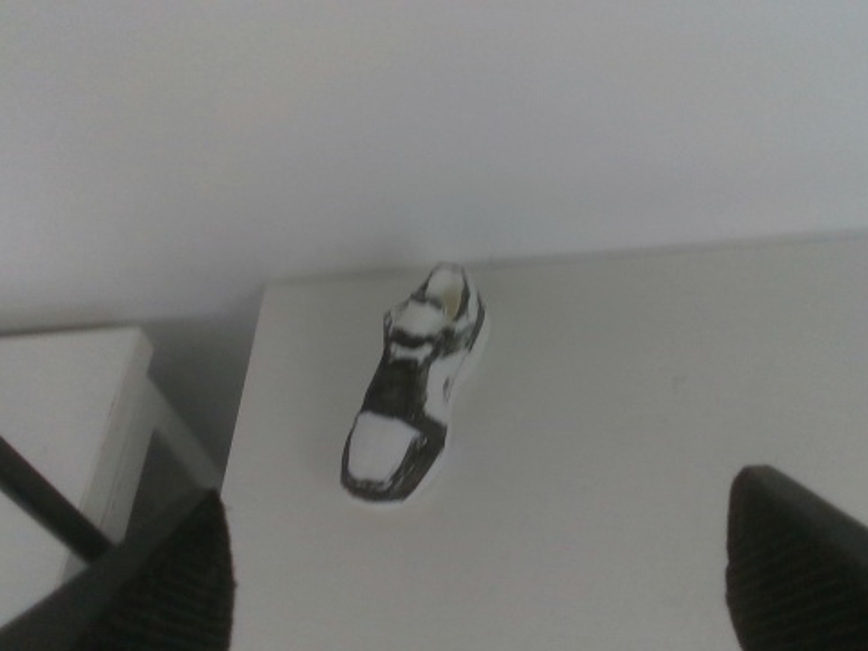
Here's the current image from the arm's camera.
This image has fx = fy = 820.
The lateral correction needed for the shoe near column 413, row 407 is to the left.
